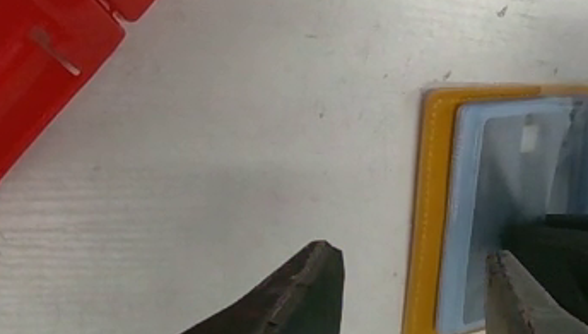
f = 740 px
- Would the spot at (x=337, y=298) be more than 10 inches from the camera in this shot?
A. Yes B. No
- B.
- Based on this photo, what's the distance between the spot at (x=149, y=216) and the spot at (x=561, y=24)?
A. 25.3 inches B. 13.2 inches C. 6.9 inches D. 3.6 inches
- C.
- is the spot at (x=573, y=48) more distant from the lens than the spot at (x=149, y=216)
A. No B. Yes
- B.
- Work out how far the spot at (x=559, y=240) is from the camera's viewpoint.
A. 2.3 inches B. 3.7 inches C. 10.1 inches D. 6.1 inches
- C.
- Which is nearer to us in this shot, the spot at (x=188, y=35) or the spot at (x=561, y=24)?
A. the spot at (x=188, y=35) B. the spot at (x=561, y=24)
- A.
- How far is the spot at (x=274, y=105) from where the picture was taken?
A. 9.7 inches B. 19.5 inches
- A.
